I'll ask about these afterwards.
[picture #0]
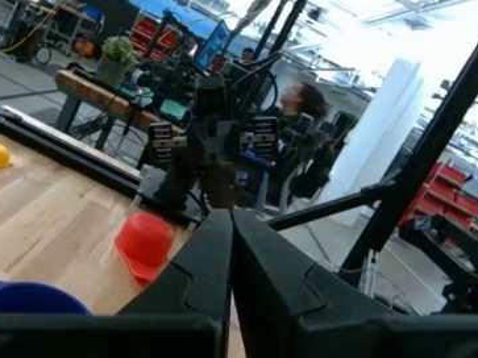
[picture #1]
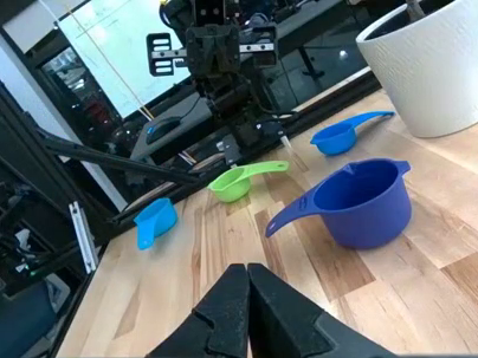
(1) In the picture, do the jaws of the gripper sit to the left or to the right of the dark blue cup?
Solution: left
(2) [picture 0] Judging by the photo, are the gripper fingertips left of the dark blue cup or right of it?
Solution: right
